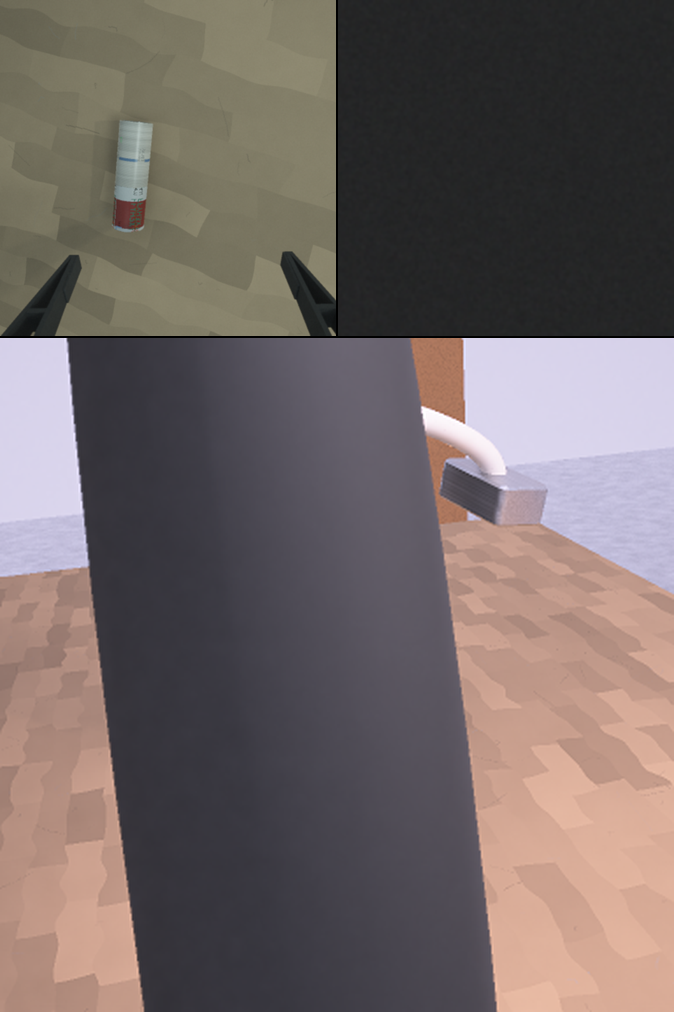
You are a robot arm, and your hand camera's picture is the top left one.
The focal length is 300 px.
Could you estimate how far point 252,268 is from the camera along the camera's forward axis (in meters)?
0.199

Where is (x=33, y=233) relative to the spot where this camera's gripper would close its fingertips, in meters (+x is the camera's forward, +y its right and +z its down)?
(0.111, -0.107, 0.013)

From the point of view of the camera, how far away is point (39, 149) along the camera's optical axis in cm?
21.9

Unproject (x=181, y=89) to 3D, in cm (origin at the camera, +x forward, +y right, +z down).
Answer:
(19.2, 0.8, -5.0)

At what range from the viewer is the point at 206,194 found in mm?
198

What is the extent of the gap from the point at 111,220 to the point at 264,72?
0.143 m

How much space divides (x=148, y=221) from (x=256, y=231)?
7.4 centimetres

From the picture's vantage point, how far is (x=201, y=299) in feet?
0.688

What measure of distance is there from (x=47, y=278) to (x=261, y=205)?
0.170 meters

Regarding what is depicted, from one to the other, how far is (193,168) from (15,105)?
13.6 centimetres

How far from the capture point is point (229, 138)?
0.624ft

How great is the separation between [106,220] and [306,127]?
14.7 cm

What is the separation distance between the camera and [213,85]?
18.8cm

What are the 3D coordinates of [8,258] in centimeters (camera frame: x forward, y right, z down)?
(23.8, -12.5, 7.0)

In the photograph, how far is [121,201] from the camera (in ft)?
0.620

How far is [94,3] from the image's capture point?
0.196 meters

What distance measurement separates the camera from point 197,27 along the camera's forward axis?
185mm

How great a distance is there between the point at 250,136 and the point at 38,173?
15.3cm

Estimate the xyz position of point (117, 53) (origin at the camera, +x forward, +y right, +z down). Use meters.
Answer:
(0.197, -0.033, -0.075)
